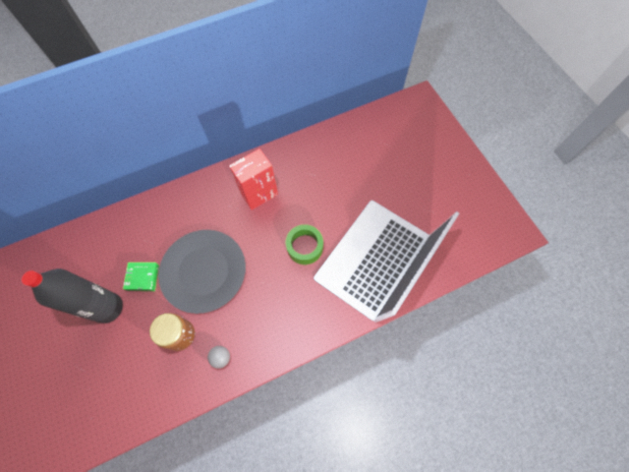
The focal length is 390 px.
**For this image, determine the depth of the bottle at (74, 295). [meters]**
0.864 meters

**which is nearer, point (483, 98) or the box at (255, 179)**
the box at (255, 179)

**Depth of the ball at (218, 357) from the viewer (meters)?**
0.968 meters

